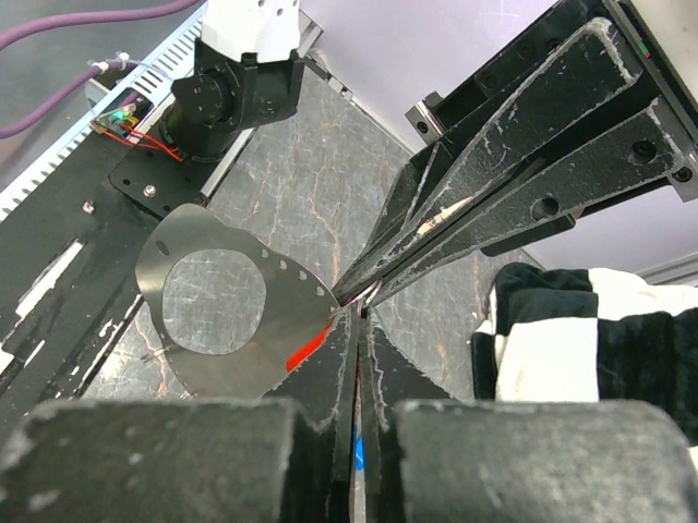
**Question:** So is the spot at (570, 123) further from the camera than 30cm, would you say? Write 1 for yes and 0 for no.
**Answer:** 0

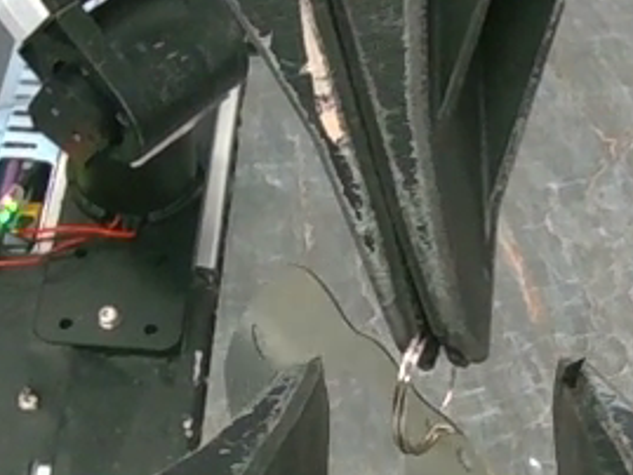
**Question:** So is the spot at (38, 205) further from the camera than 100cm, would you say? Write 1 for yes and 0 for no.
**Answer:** 0

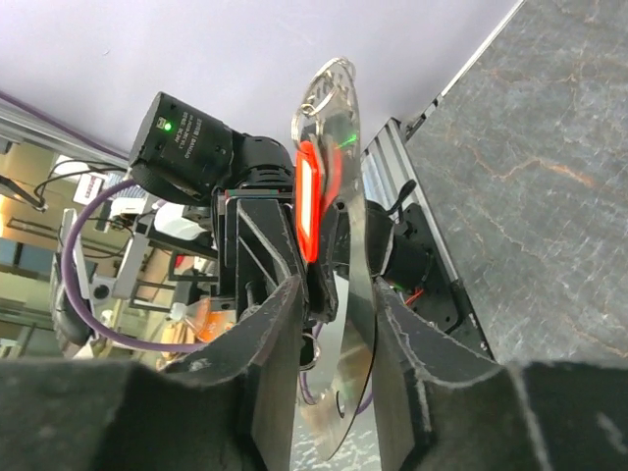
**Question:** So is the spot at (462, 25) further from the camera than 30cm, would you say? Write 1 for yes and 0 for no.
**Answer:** 1

